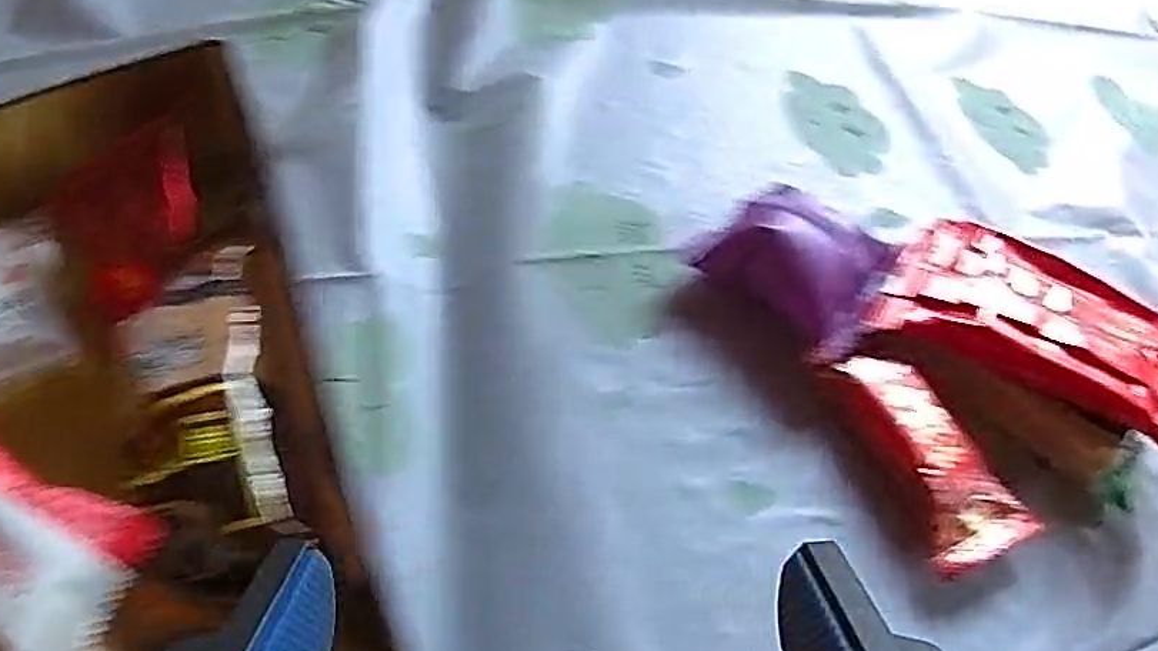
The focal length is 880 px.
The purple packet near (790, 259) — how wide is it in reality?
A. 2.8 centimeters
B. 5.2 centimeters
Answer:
B. 5.2 centimeters
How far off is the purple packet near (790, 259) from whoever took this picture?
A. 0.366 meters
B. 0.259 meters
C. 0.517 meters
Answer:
B. 0.259 meters
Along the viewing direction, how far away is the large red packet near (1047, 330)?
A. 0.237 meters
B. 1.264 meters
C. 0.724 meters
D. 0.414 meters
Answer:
A. 0.237 meters
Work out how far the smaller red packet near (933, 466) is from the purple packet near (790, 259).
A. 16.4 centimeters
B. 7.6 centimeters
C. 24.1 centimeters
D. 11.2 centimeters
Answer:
B. 7.6 centimeters
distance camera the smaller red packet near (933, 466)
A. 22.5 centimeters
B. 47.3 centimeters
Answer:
A. 22.5 centimeters
